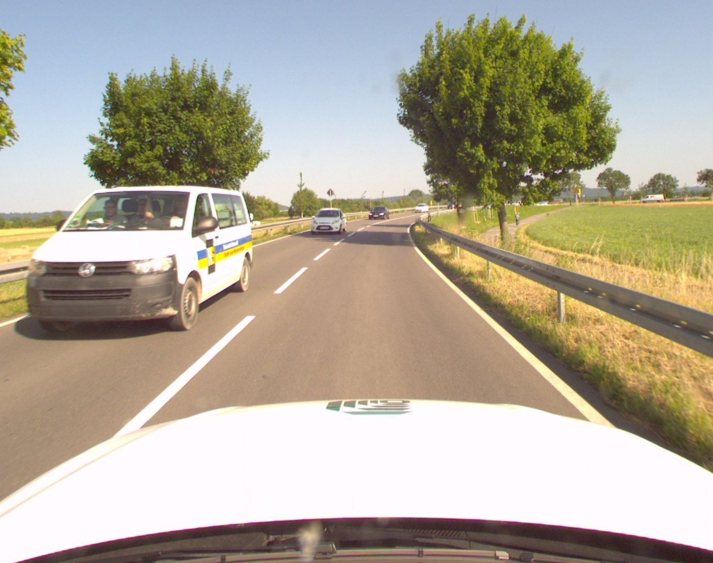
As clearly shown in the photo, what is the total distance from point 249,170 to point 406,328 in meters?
17.6

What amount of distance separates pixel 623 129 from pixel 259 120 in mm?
16171

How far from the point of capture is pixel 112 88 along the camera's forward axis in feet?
67.2

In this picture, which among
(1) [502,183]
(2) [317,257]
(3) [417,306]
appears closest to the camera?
(3) [417,306]

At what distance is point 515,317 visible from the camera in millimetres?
6970

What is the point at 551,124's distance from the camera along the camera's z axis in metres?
17.8

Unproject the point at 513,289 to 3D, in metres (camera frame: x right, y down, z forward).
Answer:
(2.73, 0.11, 8.97)

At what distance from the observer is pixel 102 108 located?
21.8 meters

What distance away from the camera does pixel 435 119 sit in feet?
68.9

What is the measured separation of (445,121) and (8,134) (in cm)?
1442

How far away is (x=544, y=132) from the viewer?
1818 cm

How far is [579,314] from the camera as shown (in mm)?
6539

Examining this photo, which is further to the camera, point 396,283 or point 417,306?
point 396,283

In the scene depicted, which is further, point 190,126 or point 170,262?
point 190,126

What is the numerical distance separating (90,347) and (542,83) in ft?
56.7

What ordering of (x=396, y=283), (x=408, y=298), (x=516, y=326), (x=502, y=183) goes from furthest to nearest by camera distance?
(x=502, y=183), (x=396, y=283), (x=408, y=298), (x=516, y=326)

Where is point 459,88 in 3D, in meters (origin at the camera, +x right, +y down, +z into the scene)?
(3.67, -6.73, 17.38)

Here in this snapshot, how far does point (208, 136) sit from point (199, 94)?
248cm

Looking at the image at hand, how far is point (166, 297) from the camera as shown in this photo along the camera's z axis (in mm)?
6999

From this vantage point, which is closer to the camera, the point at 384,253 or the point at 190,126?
the point at 384,253

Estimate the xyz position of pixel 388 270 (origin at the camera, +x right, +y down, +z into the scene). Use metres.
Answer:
(0.80, -0.31, 12.69)

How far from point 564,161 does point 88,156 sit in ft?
64.6

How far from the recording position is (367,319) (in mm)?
7142
